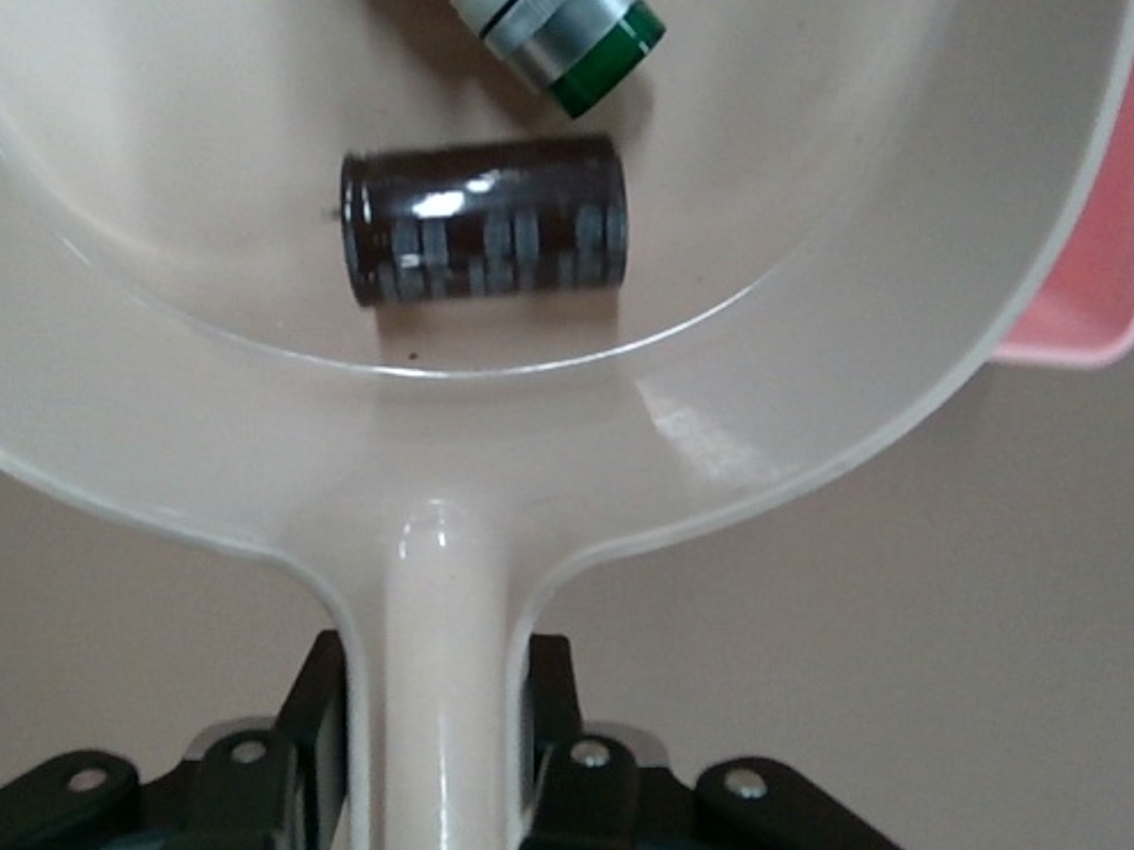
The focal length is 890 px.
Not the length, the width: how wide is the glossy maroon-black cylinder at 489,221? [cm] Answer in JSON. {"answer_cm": 3.0}
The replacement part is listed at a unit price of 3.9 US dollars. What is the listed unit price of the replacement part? 3.9 US dollars
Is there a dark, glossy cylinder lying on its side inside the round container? Yes, a dark, glossy cylinder is lying on its side inside it.
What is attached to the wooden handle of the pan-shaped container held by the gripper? The handle is cream, not wooden.
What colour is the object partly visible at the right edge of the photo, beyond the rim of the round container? The object at the right edge is pink.
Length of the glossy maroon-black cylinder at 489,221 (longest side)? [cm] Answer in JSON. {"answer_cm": 5.3}
